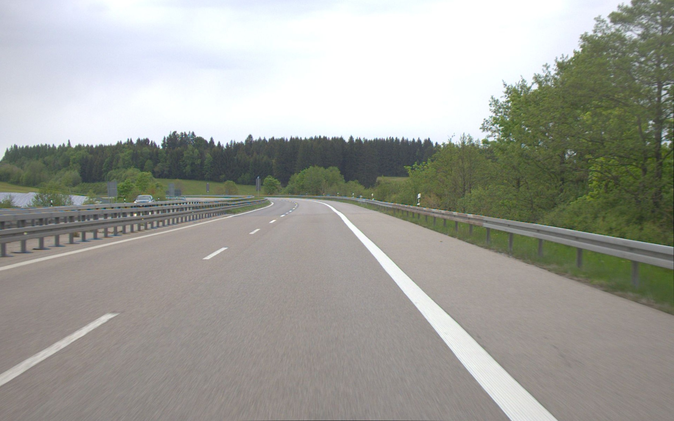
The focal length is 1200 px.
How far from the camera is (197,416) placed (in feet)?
26.8

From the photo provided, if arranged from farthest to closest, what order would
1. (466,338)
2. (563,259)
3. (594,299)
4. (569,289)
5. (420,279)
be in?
(563,259) > (420,279) > (569,289) > (594,299) > (466,338)

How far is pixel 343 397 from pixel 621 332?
5.48 m

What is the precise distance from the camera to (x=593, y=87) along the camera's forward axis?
40423 millimetres

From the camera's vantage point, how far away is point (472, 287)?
749 inches

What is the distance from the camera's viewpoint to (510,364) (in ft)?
35.5

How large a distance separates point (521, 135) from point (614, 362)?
57.1 m

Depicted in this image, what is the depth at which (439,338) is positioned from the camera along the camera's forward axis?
1262 centimetres

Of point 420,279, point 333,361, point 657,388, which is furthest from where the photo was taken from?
point 420,279

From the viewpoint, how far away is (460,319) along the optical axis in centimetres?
1460

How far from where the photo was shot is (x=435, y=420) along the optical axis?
8051 millimetres

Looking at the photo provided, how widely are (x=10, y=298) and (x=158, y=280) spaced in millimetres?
3872

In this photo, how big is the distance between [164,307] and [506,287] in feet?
19.3

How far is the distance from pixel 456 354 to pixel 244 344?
214cm

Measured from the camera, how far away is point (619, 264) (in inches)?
913

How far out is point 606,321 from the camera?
1438cm

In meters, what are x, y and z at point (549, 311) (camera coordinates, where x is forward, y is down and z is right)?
(15.54, 1.35, 2.78)

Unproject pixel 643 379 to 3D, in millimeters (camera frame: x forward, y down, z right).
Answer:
(9954, 1426, 2557)

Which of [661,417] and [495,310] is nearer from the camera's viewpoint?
[661,417]

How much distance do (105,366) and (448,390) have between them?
10.4 feet

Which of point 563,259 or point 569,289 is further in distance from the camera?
point 563,259

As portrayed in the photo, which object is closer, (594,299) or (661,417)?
(661,417)

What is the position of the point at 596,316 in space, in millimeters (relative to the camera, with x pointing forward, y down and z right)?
(14959, 1366, 3251)
